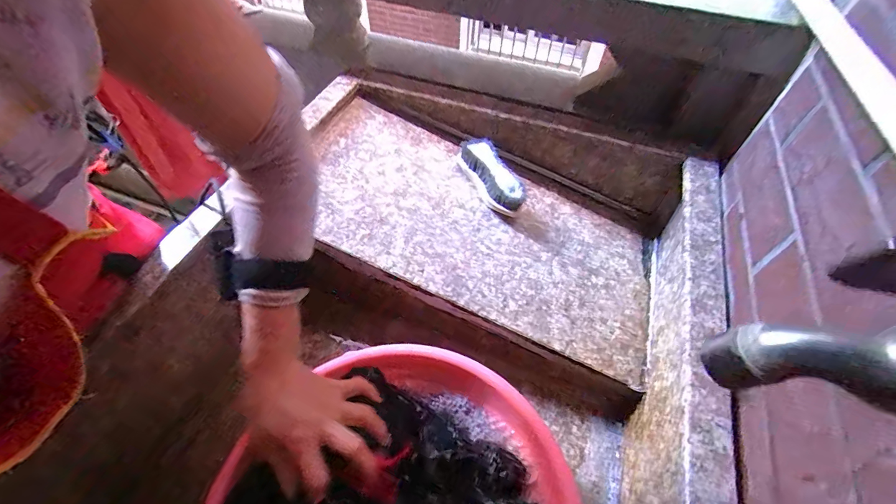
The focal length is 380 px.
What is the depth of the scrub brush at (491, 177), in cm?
58.6
